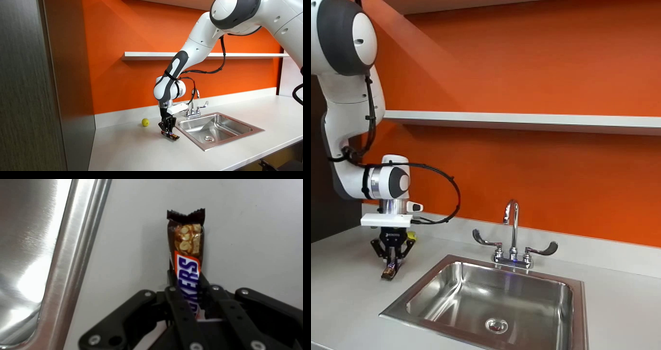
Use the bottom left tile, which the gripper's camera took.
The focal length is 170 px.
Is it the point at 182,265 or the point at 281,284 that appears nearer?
the point at 182,265

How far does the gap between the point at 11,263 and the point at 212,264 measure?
0.215 metres

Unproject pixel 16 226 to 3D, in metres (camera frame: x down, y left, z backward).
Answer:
(-0.037, 0.141, -0.178)

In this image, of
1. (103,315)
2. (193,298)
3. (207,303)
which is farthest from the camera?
(103,315)

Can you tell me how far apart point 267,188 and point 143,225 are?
12.3cm

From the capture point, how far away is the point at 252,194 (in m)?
0.165

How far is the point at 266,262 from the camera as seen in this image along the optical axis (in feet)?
0.586

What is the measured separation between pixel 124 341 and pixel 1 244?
0.186m

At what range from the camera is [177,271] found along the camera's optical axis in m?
0.147

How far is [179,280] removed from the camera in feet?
0.484

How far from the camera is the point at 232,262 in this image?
0.587 ft

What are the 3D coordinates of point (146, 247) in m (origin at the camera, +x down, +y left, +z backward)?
(-0.015, 0.007, -0.176)

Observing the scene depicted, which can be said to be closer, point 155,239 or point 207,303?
point 207,303

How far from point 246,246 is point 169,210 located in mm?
86

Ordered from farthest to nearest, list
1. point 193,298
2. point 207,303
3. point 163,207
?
point 163,207 → point 193,298 → point 207,303

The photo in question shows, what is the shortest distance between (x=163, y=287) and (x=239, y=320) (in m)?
0.102

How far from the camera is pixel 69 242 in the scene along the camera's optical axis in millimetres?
170

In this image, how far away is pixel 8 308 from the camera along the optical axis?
0.198 m

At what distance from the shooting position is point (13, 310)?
19.9cm

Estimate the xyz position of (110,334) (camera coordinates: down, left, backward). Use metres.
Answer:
(0.035, 0.021, -0.084)

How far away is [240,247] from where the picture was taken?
176 millimetres

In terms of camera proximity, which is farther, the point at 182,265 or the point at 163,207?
the point at 163,207

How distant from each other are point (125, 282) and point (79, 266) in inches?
1.95
